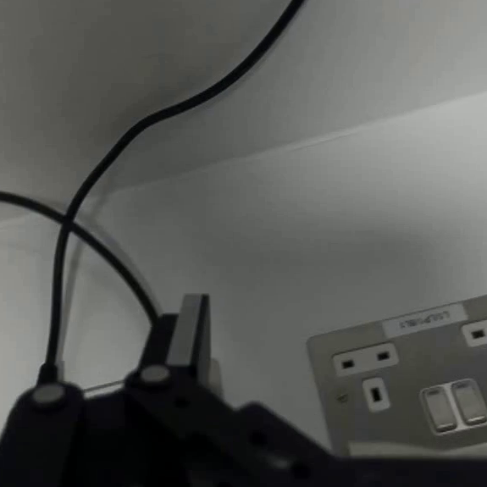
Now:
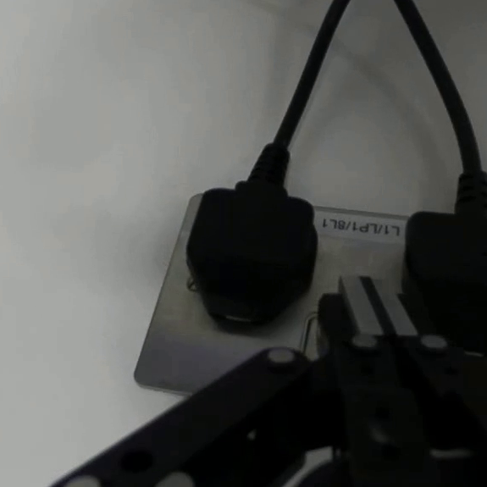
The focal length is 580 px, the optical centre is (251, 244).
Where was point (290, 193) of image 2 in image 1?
[68, 386]
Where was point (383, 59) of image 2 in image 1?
[107, 265]
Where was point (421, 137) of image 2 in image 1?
[138, 316]
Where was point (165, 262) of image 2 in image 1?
hidden
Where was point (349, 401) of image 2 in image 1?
on the gripper
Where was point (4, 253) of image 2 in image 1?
out of view
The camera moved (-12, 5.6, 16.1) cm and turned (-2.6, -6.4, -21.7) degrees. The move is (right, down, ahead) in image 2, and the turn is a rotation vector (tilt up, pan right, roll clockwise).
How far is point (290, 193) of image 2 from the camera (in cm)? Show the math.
In image 1: (68, 386)
Lens distortion: small
Corrected for the turn = (68, 386) rotated by (2.6, 6.4, 21.7) degrees = (104, 292)
Disparity in x = 104 - 290 = -186 px
Pixels from centre = 104 - 251 = -147 px
Depth = (focal length * move right - pixels from centre * move ahead) / disparity = (580 * (-12) - (-147) * 16.1) / (-186) = (-6960 - (-2366.7)) / (-186) = -4593.3 / (-186) = 24.7 cm
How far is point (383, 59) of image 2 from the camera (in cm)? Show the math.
In image 1: (107, 265)
Lens distortion: small
Corrected for the turn = (107, 265) rotated by (2.6, 6.4, 21.7) degrees = (180, 197)
Disparity in x = 180 - 383 = -203 px
Pixels from centre = 180 - 251 = -71 px
Depth = (focal length * move right - pixels from centre * move ahead) / disparity = (580 * (-12) - (-71) * 16.1) / (-203) = (-6960 - (-1143.1)) / (-203) = -5816.9 / (-203) = 28.7 cm
